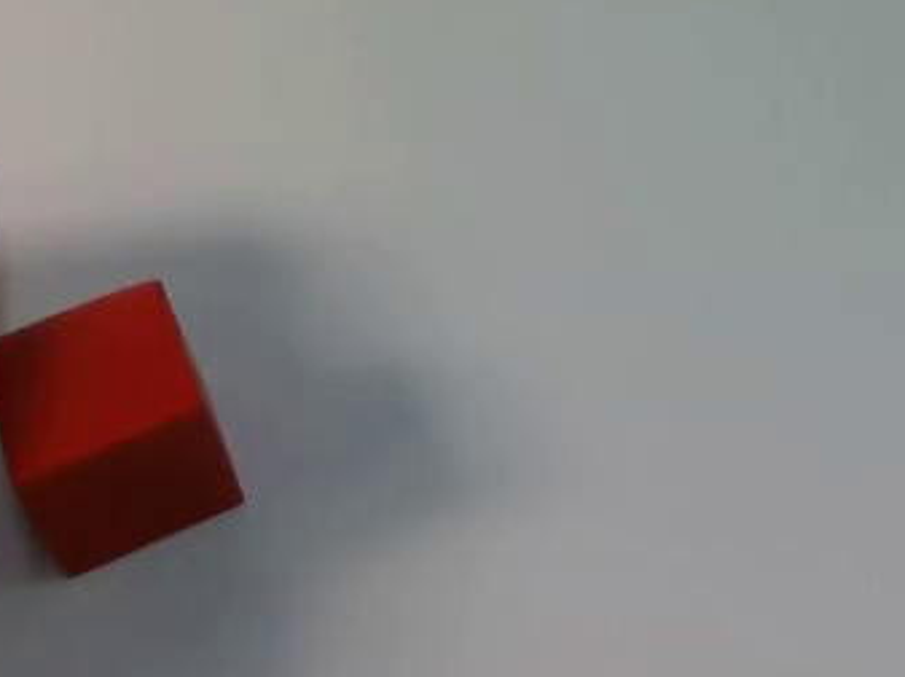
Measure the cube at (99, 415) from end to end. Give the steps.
Real size ≈ 6.7 cm
Edges: (60, 315), (151, 544)
Size in the image = √((151 − 60)² + (544 − 315)²) = 246 px
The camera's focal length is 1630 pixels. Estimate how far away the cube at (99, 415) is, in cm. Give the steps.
Distance = focal length × real size / size in the image = 1630 × 6.7 / 246 = 44.4 cm
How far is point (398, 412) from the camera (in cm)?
47.7
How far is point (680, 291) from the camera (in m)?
0.503
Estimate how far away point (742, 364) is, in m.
0.483
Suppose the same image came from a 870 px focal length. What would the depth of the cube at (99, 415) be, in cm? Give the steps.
Distance = focal length × real size / size in the image = 870 × 6.7 / 246 = 23.7 cm
